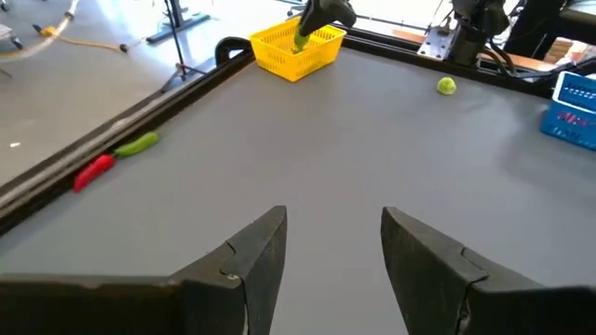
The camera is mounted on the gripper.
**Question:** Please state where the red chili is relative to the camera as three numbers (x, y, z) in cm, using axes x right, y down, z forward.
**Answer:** (-23.2, -0.7, 35.0)

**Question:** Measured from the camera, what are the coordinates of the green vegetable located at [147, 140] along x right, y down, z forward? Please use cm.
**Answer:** (-19.6, -3.9, 38.5)

